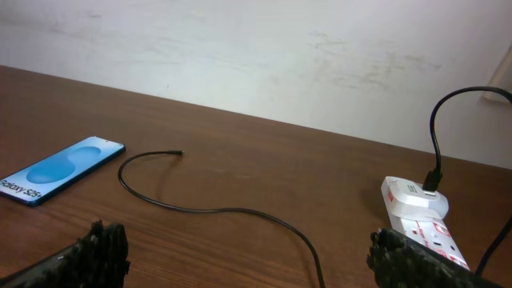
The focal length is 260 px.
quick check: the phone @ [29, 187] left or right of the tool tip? Left.
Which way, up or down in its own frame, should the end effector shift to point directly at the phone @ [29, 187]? Down.
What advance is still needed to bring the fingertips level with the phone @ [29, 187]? About 200 mm.
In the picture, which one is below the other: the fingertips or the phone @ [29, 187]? The fingertips.
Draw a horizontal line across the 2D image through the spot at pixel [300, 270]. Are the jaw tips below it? No.
